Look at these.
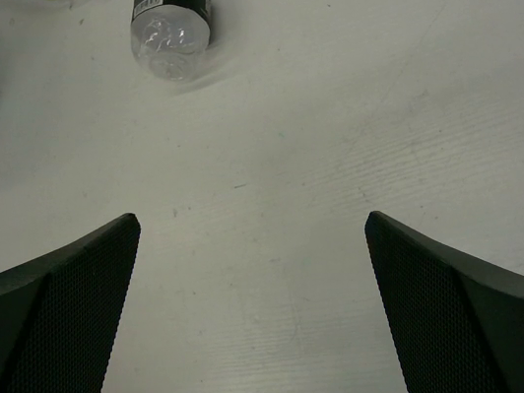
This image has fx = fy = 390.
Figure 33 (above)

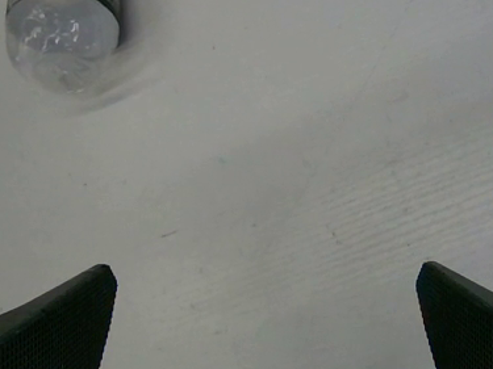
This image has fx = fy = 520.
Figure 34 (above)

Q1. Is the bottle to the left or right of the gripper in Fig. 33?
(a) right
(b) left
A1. b

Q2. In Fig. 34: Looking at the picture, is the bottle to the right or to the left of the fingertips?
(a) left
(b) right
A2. a

